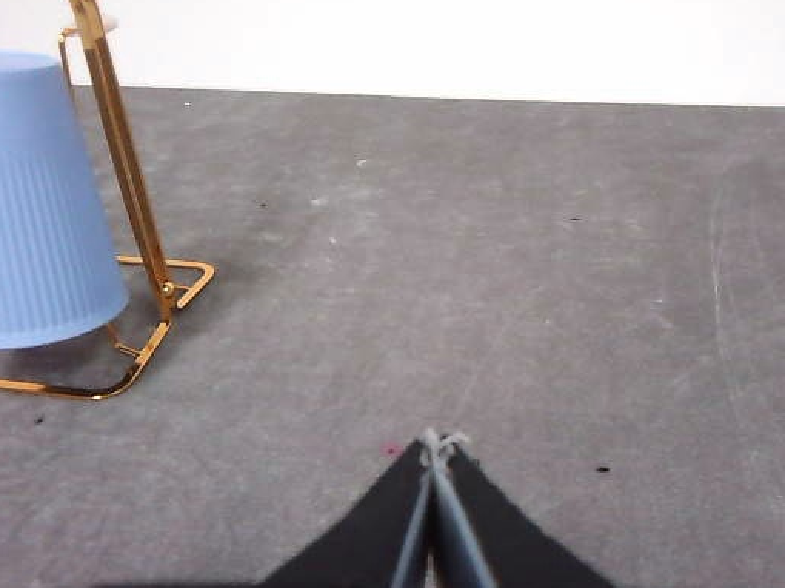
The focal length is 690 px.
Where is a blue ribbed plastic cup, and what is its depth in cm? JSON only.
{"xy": [25, 273], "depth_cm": 27.6}
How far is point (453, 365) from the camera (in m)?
0.345
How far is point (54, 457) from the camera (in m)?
0.290
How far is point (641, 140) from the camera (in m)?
0.619
